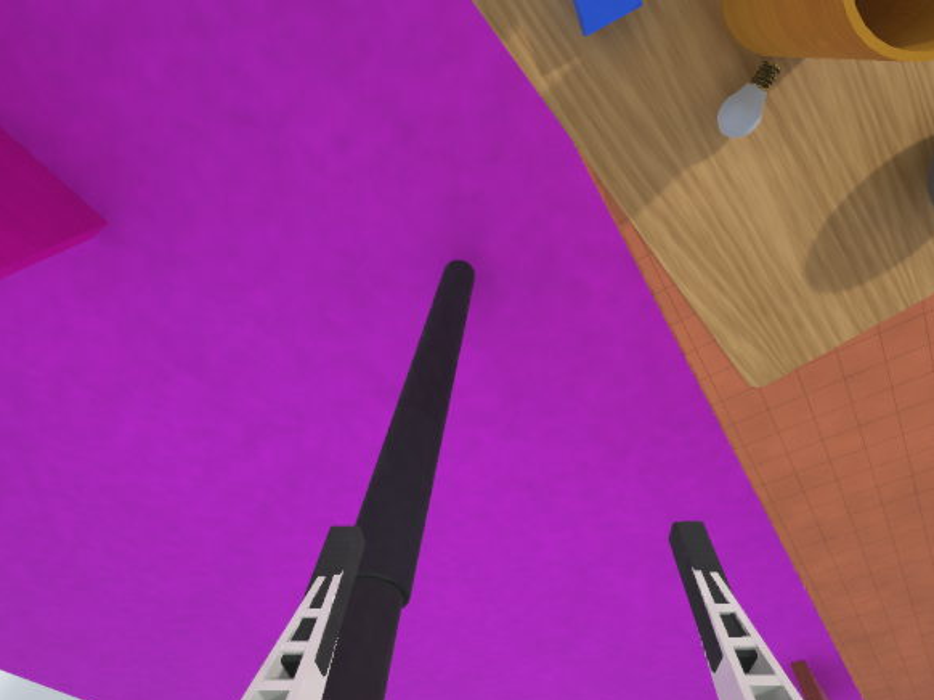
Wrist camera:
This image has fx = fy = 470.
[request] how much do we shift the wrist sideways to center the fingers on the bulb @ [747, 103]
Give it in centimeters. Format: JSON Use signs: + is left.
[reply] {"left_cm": -12.7}
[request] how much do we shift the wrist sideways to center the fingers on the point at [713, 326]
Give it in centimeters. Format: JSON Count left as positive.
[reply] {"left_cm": -15.3}
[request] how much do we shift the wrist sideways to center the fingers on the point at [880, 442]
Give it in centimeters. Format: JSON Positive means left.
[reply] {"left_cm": -33.2}
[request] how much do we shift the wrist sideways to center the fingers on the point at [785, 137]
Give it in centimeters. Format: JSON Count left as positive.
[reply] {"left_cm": -16.4}
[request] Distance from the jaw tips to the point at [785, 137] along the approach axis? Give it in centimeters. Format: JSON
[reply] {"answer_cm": 22.4}
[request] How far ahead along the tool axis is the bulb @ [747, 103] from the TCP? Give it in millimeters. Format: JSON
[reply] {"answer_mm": 204}
